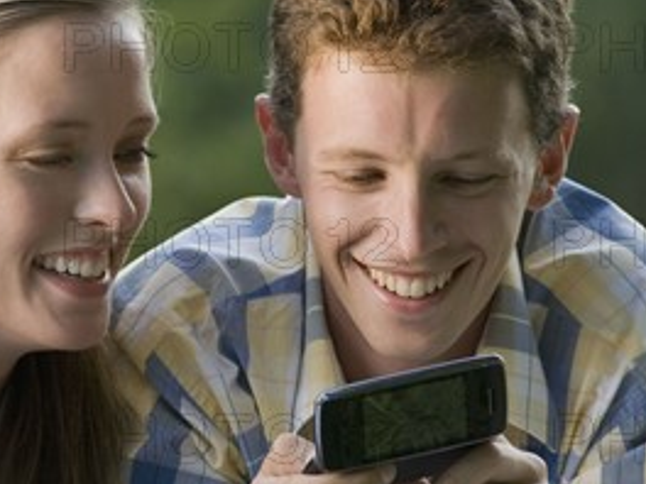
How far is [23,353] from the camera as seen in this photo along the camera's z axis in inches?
290

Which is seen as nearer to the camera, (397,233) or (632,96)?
(397,233)

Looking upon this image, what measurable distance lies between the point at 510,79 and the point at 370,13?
26 cm

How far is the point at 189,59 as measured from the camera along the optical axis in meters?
27.6

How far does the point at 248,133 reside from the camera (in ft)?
86.4

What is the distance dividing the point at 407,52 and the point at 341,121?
5.9 inches

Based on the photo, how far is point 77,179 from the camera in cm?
704

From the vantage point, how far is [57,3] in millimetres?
7239

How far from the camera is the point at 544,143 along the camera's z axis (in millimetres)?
7356

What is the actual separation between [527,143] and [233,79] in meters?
20.3

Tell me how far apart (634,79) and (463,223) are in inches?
808

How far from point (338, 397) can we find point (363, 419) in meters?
0.09

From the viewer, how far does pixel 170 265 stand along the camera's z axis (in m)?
7.70

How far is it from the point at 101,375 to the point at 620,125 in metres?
20.0

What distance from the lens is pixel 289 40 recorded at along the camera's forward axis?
24.3ft

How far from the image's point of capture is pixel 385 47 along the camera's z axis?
276 inches

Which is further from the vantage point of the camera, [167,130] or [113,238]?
[167,130]

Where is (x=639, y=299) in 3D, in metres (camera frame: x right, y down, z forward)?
(0.52, 0.09, 7.57)

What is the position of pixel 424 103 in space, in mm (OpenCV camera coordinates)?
(152, -206, 6934)

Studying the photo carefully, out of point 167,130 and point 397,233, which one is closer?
point 397,233

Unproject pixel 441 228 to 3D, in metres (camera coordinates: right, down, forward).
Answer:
(0.18, -0.02, 6.95)
